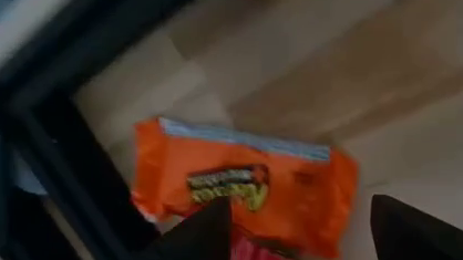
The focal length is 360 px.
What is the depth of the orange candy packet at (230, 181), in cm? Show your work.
Real size ≈ 8.3 cm
Edges: (137, 161), (351, 207)
Apparent size = √((351 − 137)² + (207 − 161)²) = 219 px
Depth = focal length × real size ÷ apparent size = 360 × 8.3 ÷ 219 = 13.6 cm
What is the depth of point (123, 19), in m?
0.112
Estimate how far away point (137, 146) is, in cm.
14.0
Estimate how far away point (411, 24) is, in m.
0.106
